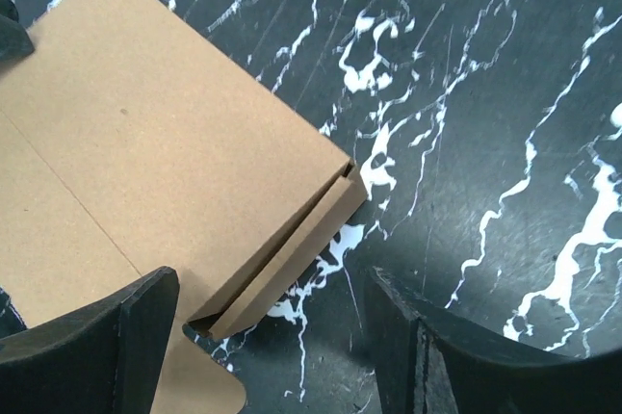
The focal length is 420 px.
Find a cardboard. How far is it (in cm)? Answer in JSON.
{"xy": [114, 161], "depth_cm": 17.9}
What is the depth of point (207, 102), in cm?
17.9
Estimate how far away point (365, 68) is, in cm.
21.8
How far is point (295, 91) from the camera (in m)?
0.230
